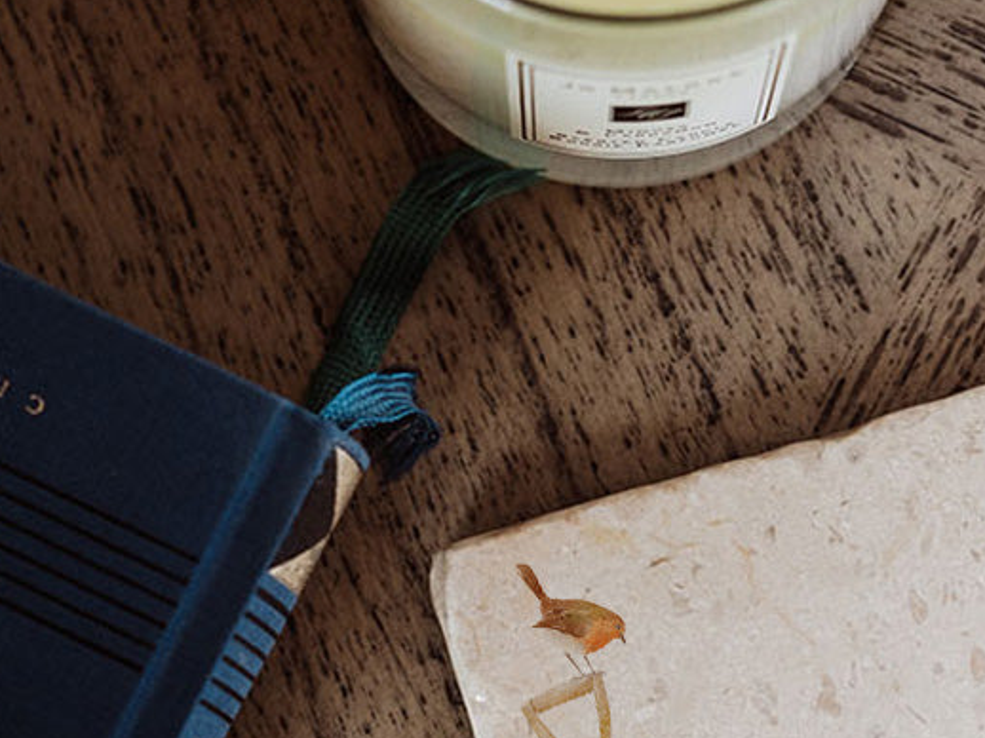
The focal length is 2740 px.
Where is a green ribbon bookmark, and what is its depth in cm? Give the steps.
Location: (392, 295)
Endpoints: (354, 428), (461, 147)
Size in the image = √((461 − 354)² + (428 − 147)²) = 301 px
Actual size ≈ 3.8 cm
Depth = focal length × actual size / size in the image = 2740 × 3.8 / 301 = 34.6 cm
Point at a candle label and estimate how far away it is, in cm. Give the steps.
Location: (647, 103)
Endpoints: (510, 115), (784, 88)
Size in the image = √((784 − 510)² + (115 − 88)²) = 275 px
Actual size ≈ 3.2 cm
Depth = focal length × actual size / size in the image = 2740 × 3.2 / 275 = 31.9 cm
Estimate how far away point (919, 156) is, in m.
0.359
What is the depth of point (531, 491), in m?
0.354
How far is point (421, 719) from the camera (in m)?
0.352
